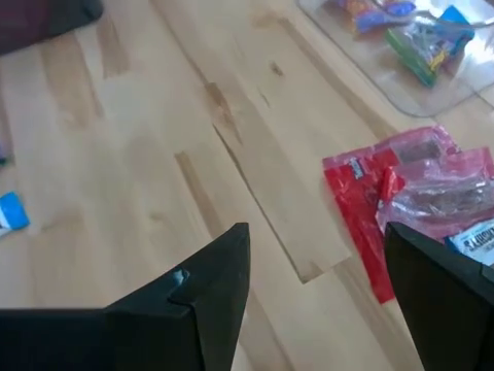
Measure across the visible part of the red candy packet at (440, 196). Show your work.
True span ≈ 6.2 cm
Edges: (433, 160), (449, 235)
Span in pixels = sqrt((449 - 433)^2 + (235 - 160)^2) = 77 px
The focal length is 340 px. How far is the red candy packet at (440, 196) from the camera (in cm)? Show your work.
Depth = focal length * true span / span in pixels = 340 * 6.2 / 77 = 27.4 cm
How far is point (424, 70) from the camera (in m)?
0.316
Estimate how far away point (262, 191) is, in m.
0.278
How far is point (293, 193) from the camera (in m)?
0.276
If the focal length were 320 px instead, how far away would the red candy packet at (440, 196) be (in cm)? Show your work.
Depth = focal length * true span / span in pixels = 320 * 6.2 / 77 = 25.8 cm
